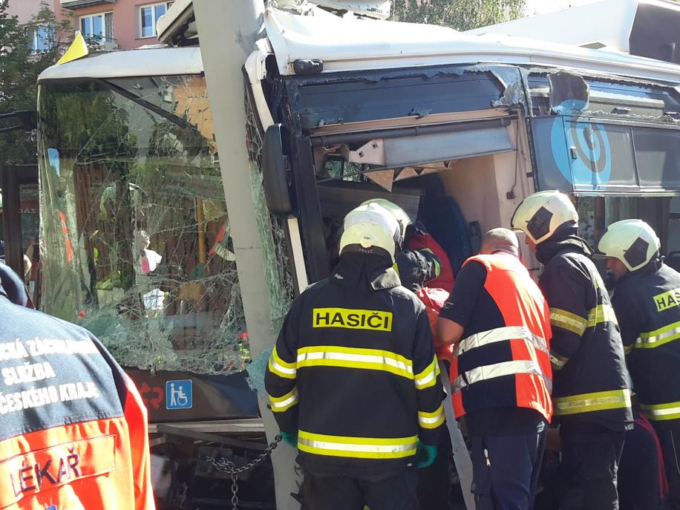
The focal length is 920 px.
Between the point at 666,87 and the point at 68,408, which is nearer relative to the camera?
the point at 68,408

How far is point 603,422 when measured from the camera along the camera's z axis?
13.6ft

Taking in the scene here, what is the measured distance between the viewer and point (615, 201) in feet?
17.1

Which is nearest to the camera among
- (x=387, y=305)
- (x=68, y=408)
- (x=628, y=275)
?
(x=68, y=408)

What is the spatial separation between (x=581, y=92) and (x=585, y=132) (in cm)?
21

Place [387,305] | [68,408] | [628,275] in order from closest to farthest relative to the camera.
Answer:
[68,408] → [387,305] → [628,275]

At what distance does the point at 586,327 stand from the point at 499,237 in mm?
583

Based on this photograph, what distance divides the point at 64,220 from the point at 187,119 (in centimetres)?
102

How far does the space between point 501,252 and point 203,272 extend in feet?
6.11

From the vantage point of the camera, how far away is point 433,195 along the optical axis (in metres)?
5.31

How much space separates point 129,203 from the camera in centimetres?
540

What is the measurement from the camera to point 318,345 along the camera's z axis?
3982mm

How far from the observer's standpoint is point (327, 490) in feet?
13.1

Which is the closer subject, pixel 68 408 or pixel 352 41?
pixel 68 408

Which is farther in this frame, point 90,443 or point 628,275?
point 628,275

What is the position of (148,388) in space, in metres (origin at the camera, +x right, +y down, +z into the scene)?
(-1.03, 0.72, 4.97)

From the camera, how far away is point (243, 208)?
4562 millimetres

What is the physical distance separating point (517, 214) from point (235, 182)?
1.38 metres

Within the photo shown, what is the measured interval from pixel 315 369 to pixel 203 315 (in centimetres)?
142

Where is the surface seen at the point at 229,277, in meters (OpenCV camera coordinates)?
(-0.63, 0.13, 5.27)

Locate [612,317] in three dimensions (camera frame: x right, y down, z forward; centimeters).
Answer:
(130, 30, 435)

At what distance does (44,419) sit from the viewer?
63.0 inches

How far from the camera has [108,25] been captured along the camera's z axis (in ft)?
119
